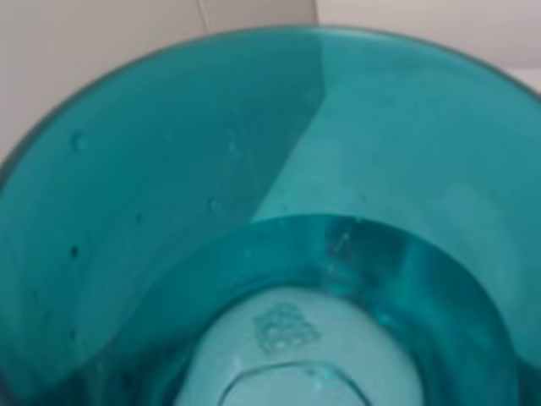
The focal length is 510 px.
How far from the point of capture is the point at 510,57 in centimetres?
67.3

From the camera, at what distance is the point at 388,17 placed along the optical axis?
29.20 inches

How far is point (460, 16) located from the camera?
0.69m

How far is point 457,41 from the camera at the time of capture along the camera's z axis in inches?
27.69
